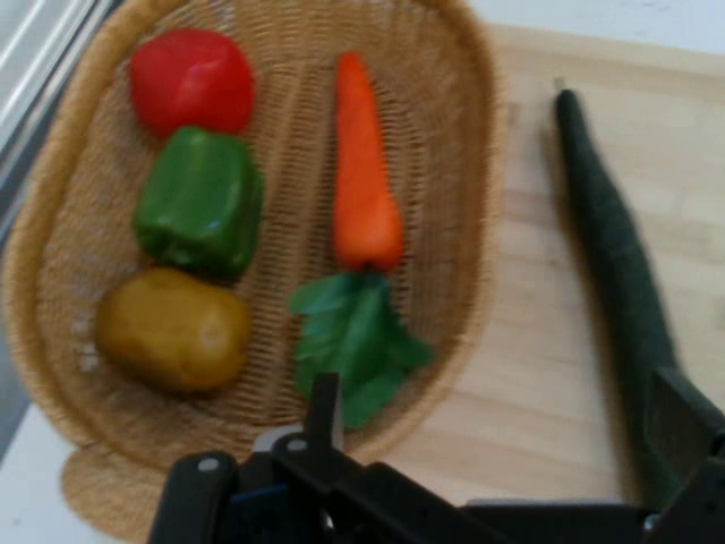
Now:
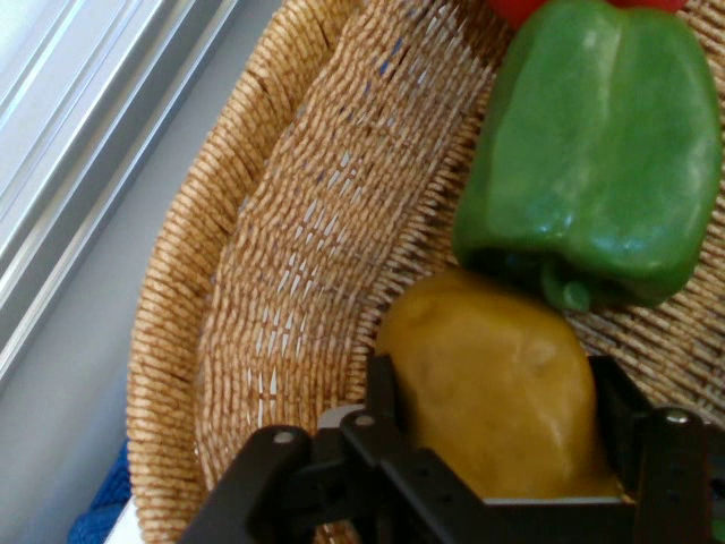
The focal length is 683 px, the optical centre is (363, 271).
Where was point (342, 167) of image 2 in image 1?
[104, 223]
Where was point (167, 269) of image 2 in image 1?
[7, 276]
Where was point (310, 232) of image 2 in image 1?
[90, 260]
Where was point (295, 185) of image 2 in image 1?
[77, 234]
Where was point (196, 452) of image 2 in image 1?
[33, 370]
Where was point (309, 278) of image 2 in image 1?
[93, 286]
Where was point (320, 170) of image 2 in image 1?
[91, 226]
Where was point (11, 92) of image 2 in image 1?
out of view
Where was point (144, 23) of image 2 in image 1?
out of view
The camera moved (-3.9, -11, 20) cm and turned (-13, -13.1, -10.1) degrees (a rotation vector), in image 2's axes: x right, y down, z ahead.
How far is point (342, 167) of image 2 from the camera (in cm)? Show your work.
Same point in image 1: (104, 223)
Lens distortion: small
With the camera's turn undone = (104, 223) rotated by (13, 13.1, 10.1) degrees = (289, 38)
Parallax in y = 38 - 167 = -129 px
Pixels from centre = 38 - 271 = -233 px
Depth = (focal length * move down - pixels from centre * move ahead) / parallax = (683 * (-11) - (-233) * 20) / (-129) = (-7513 - (-4660)) / (-129) = -2853 / (-129) = 22.1 cm
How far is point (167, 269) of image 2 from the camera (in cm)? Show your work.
Same point in image 1: (7, 276)
Lens distortion: small
With the camera's turn undone = (7, 276) rotated by (13, 13.1, 10.1) degrees = (197, 78)
Parallax in y = 78 - 269 = -191 px
Pixels from centre = 78 - 271 = -193 px
Depth = (focal length * move down - pixels from centre * move ahead) / parallax = (683 * (-11) - (-193) * 20) / (-191) = (-7513 - (-3860)) / (-191) = -3653 / (-191) = 19.1 cm
